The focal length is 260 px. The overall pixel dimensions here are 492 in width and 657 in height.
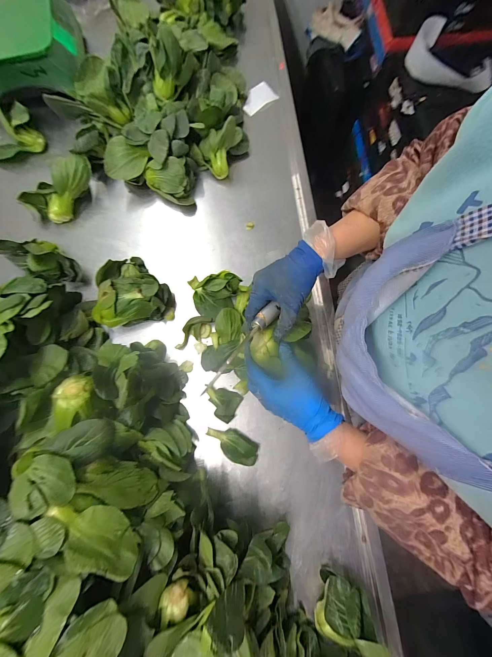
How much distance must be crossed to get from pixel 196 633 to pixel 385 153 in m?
1.26

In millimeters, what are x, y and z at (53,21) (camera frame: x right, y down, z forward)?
(-400, -638, 537)

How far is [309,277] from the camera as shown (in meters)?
0.32

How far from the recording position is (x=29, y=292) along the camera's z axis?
15.19 inches

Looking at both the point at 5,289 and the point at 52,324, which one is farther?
the point at 52,324

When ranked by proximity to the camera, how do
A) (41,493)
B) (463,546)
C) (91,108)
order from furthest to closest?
1. (91,108)
2. (41,493)
3. (463,546)

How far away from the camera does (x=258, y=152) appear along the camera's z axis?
564 millimetres

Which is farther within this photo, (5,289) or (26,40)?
(26,40)

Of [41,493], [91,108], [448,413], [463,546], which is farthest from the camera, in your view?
[91,108]

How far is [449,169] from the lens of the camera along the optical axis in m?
0.22

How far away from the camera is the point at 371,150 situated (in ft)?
3.07

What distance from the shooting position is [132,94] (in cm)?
50.5

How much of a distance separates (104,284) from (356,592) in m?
0.61

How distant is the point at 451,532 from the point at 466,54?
4.627ft

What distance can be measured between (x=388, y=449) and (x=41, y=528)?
0.38 m

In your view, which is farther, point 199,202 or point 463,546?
point 199,202

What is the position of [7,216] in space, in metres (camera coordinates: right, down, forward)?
(-0.494, -0.232, 0.536)

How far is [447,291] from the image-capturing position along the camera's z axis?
0.20 metres

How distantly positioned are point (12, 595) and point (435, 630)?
2.247 feet

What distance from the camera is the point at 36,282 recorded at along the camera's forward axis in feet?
1.30

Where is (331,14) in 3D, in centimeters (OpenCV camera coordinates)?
(30.5, -112.2, 92.4)

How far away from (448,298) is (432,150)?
0.681ft

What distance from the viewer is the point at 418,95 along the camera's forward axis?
2.599 feet
